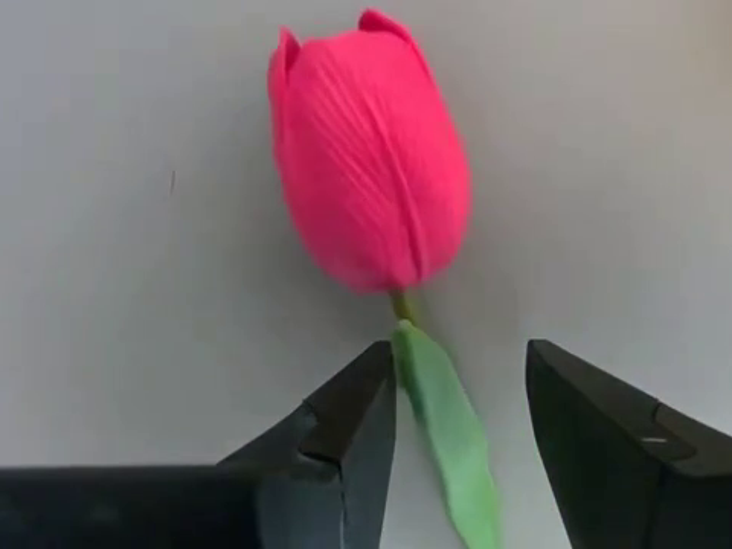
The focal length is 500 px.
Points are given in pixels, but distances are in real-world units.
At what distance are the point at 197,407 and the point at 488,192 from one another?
84 mm

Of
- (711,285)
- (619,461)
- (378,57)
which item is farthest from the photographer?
(711,285)

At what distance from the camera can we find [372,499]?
8.3 centimetres

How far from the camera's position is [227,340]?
0.116m

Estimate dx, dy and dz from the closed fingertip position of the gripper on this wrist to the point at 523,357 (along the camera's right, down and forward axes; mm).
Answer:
(16, 1, 7)

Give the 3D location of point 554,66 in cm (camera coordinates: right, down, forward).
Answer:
(3.7, -4.1, 9.5)

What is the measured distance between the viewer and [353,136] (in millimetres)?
82

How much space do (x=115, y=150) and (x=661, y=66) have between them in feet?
0.364

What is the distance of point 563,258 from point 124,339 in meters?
0.101

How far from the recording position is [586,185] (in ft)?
0.333

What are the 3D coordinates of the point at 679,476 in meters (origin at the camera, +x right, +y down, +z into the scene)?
(0.036, 0.023, 0.052)

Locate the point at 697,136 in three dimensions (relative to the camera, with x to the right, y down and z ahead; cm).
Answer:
(7.0, -2.9, 9.7)

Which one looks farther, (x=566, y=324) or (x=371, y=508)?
(x=566, y=324)

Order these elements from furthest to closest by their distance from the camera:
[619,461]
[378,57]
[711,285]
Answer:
1. [711,285]
2. [378,57]
3. [619,461]

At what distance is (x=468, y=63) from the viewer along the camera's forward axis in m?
0.095

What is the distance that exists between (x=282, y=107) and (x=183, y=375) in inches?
2.67

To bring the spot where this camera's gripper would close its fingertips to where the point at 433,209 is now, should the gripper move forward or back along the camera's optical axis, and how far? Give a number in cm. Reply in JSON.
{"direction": "back", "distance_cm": 2.0}

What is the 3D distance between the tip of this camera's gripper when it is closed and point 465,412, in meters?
0.017

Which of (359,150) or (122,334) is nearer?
(359,150)

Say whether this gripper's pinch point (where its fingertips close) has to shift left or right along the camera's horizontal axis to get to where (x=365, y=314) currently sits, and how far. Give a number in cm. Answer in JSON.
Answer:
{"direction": "left", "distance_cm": 2.1}

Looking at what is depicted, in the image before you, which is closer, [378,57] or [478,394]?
[378,57]

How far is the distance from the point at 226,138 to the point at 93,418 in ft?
0.246

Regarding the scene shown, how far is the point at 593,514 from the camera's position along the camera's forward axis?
0.233 ft

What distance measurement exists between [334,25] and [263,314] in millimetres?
62

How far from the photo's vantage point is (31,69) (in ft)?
0.328

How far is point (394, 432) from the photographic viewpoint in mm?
100

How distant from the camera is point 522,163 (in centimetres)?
10.1
